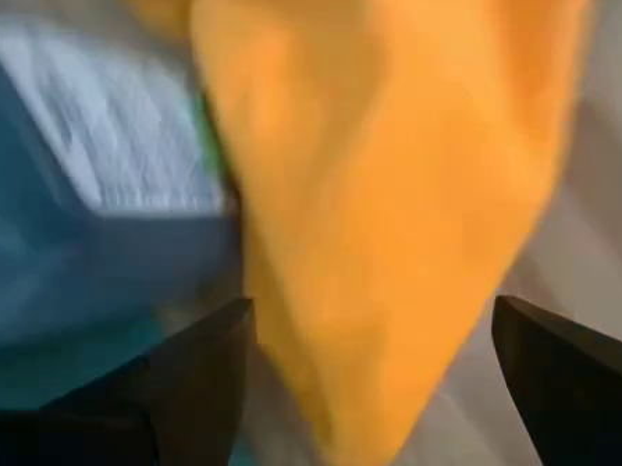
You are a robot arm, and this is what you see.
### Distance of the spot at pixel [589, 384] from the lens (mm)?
69 millimeters

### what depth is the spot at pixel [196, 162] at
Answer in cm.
16.9 centimeters

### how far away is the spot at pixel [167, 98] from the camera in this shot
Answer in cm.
17.2 centimeters

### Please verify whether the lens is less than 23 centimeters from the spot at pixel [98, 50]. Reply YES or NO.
YES

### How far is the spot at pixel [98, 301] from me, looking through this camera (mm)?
149 millimeters

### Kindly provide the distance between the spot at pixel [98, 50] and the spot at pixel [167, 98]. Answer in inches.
1.1 inches

